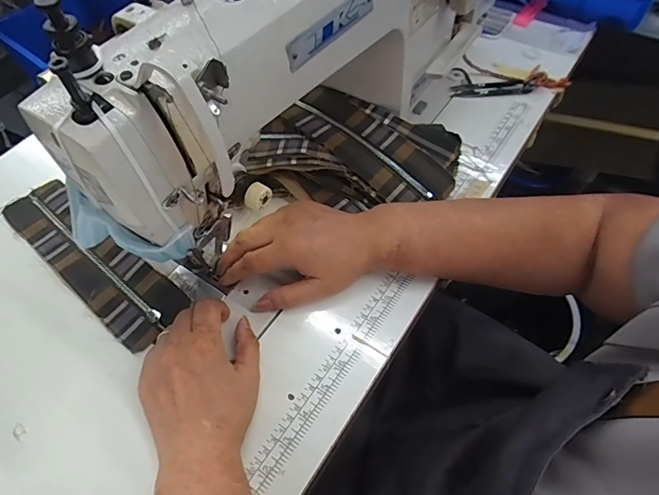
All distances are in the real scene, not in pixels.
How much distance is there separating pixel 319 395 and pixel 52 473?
0.702 feet

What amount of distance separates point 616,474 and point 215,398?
25.8 cm

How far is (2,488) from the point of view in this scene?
331 mm

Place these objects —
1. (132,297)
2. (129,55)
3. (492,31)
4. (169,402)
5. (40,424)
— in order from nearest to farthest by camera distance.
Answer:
(129,55) < (169,402) < (40,424) < (132,297) < (492,31)

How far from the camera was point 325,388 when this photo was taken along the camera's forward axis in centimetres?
36.4

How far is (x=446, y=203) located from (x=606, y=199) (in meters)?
0.13

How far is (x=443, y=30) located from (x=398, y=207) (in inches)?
10.73

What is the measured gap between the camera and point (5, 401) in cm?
37.3

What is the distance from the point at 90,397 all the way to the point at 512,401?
1.419ft

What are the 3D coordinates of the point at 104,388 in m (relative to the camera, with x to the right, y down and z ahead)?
(-0.194, 0.122, 0.374)

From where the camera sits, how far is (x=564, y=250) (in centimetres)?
37.0

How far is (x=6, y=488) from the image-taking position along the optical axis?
33.1 centimetres

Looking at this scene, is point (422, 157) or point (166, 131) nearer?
point (166, 131)

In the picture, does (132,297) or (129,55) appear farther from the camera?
(132,297)

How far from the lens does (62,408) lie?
0.37 meters

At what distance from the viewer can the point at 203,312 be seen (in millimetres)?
351

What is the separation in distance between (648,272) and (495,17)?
0.48 m

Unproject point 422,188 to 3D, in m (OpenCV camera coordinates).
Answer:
(0.097, -0.062, 0.455)

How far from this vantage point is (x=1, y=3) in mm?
1324

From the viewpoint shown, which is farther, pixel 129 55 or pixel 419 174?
pixel 419 174

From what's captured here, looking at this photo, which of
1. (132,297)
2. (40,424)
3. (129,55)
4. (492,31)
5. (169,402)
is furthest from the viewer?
(492,31)

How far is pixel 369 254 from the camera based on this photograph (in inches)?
15.12

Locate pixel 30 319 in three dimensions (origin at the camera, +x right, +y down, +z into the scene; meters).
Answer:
(-0.285, 0.069, 0.415)
